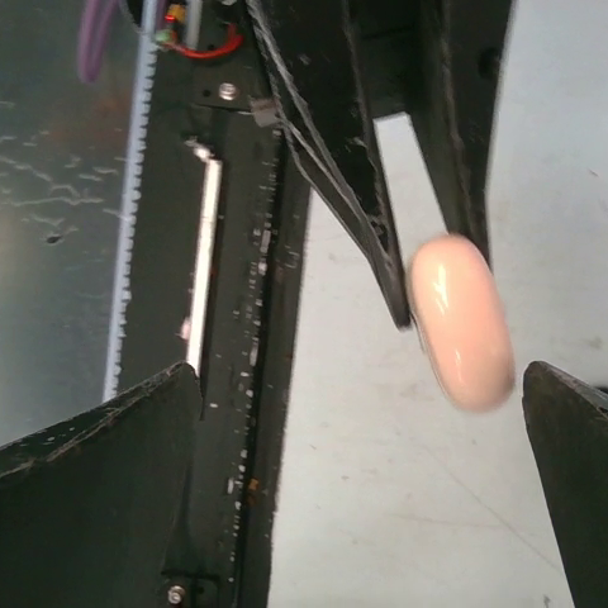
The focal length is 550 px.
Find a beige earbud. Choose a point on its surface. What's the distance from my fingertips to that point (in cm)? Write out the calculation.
Where the fingertips would meet: pixel (359, 370), depth ≈ 14.9 cm
Beige earbud: pixel (459, 317), depth ≈ 15.3 cm
Forward = object depth − fingertip depth = 15.3 − 14.9 = 0.4 cm
Right of the fingertips ≈ 2.8 cm
Down from the fingertips ≈ -1.4 cm
Total distance = √(forward² + right² + down²) = √(0.4² + 2.8² + (-1.4)²) = 3.2 cm
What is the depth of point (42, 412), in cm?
47.8
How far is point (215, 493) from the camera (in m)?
0.482
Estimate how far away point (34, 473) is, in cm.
7.6
